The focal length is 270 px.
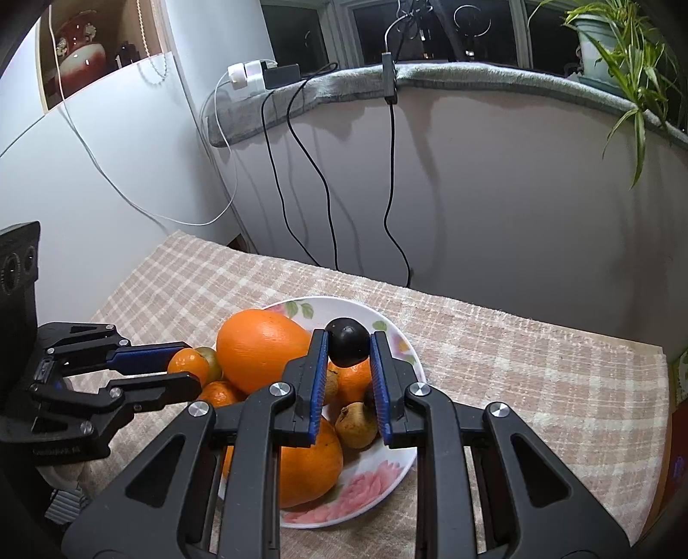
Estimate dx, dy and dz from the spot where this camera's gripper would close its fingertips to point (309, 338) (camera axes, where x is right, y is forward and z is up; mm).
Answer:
(-26, 47, -9)

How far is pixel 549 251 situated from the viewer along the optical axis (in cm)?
30.5

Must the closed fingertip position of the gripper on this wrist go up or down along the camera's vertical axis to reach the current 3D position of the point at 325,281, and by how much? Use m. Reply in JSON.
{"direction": "up", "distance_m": 0.026}

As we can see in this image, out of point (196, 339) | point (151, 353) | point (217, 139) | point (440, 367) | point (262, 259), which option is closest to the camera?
point (151, 353)

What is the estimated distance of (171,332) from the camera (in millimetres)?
271

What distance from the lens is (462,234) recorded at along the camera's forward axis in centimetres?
37.6

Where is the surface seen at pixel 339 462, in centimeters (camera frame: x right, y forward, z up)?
(-0.4, 11.8, -10.5)

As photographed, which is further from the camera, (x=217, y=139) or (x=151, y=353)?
(x=217, y=139)

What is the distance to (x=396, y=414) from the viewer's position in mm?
72

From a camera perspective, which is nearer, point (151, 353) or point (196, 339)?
point (151, 353)

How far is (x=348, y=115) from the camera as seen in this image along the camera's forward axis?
0.33 m

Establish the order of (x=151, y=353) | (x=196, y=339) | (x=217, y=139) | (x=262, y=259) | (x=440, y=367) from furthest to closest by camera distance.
(x=217, y=139), (x=262, y=259), (x=196, y=339), (x=440, y=367), (x=151, y=353)

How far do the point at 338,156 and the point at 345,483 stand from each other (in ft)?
1.33

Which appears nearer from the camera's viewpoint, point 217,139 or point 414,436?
point 414,436

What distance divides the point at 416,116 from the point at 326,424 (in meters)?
0.34

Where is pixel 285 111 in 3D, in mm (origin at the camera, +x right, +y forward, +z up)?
(-96, 359, 255)

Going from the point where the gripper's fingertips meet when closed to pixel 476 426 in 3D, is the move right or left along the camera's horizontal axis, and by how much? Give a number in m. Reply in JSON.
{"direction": "right", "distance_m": 0.039}

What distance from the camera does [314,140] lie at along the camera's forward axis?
0.39 m

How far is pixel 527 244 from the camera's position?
0.32m

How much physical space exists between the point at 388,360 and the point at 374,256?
16.26 inches

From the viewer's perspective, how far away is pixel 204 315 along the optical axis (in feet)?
0.92

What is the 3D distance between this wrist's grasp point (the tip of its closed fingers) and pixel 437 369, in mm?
98

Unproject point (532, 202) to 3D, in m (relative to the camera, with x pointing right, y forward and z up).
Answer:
(0.246, 0.278, 0.091)

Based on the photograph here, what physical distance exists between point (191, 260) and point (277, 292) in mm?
201

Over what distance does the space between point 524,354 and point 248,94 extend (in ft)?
1.76

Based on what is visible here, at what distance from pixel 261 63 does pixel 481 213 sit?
1.511 ft

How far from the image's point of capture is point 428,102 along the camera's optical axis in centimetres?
26.4
